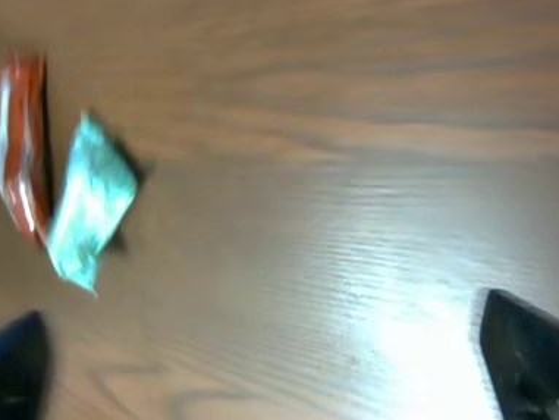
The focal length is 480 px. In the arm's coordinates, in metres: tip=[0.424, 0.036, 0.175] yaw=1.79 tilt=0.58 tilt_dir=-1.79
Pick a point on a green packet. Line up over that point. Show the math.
Green packet: pixel (99, 196)
Spot straight below the gripper: (433, 175)
Gap right in the picture ≈ -0.223 m
Gap up in the picture ≈ -0.035 m
Picture right, in the arm's axes = (cos(yaw), sin(yaw)) = (cos(1.79), sin(1.79)) = (-0.217, 0.976)
Picture up, in the arm's axes = (-sin(yaw), cos(yaw)) = (-0.976, -0.217)
Move = gap right · picture right + gap up · picture up = -0.223 · (-0.217, 0.976) + (-0.035) · (-0.976, -0.217) = (0.083, -0.210) m
Goal = tip + move = (0.424, 0.036) + (0.083, -0.210) = (0.507, -0.174) m
Length of the move = √(0.083² + (-0.210)²) = 0.226 m
Lined up already (within 0.02 m)? 0.226 ≥ 0.02, so no
